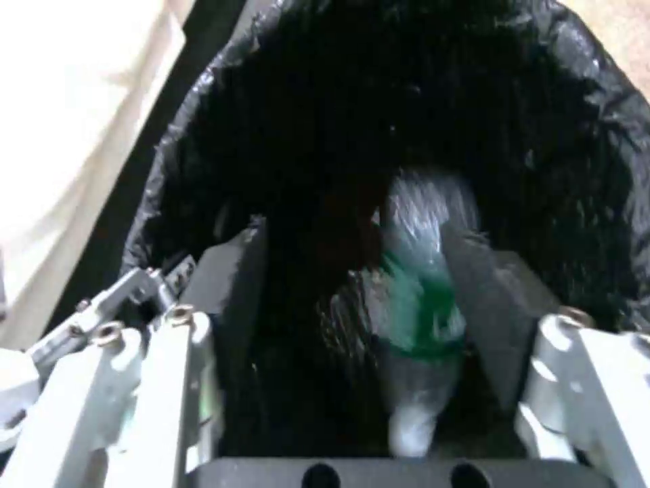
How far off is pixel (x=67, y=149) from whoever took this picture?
~17.0 inches.

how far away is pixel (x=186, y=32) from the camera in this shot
~24.9 inches.

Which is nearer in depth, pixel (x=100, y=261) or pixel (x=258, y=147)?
Pixel (x=258, y=147).

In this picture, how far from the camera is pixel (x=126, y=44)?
~19.4 inches.

